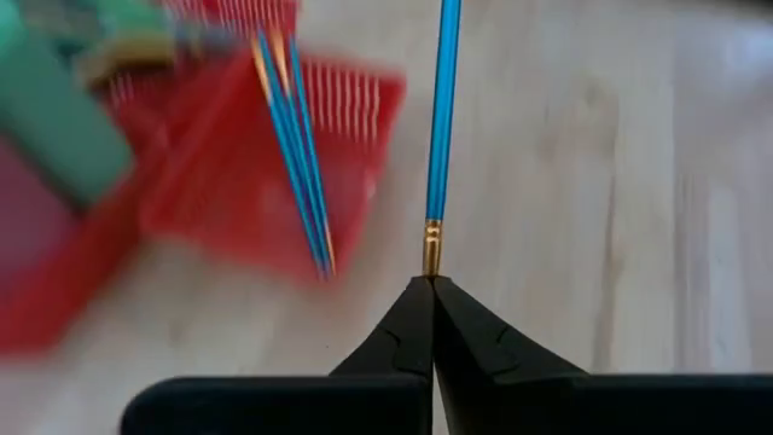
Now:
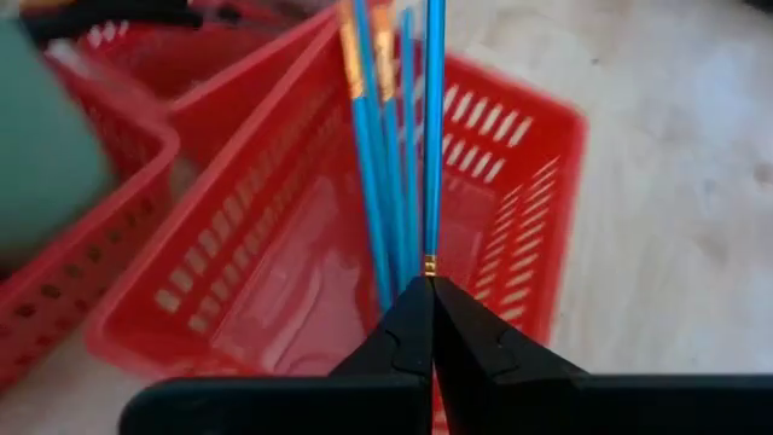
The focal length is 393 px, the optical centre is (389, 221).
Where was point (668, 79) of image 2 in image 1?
[520, 42]
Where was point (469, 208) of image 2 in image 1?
[362, 156]
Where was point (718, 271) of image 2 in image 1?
[546, 168]
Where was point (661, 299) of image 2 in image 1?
[501, 192]
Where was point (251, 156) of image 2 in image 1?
[208, 141]
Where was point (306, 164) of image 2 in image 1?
[250, 146]
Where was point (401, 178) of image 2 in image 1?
[295, 138]
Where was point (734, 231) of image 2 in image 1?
[563, 140]
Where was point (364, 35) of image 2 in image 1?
[266, 61]
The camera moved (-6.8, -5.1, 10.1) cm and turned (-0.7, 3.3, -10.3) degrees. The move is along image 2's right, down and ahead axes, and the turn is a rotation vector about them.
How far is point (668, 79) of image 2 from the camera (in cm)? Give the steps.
Match in image 1: (520, 42)
Lens distortion: small
Without the rotation = (520, 42) rotated by (0.7, -3.3, 10.3) degrees = (526, 64)
Disparity in x = 526 - 668 = -142 px
Pixels from centre = 526 - 389 = 137 px
Depth = (focal length × move right - pixels from centre × move ahead) / disparity = (393 × (-6.8) - 137 × 10.1) / (-142) = (-2672.4 - 1383.7) / (-142) = -4056.1 / (-142) = 28.6 cm
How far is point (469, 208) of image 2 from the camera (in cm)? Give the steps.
Match in image 1: (362, 156)
Lens distortion: small
Without the rotation = (362, 156) rotated by (0.7, -3.3, 10.3) degrees = (352, 145)
Disparity in x = 352 - 469 = -117 px
Pixels from centre = 352 - 389 = -37 px
Depth = (focal length × move right - pixels from centre × move ahead) / disparity = (393 × (-6.8) - (-37) × 10.1) / (-117) = (-2672.4 - (-373.7)) / (-117) = -2298.7 / (-117) = 19.6 cm
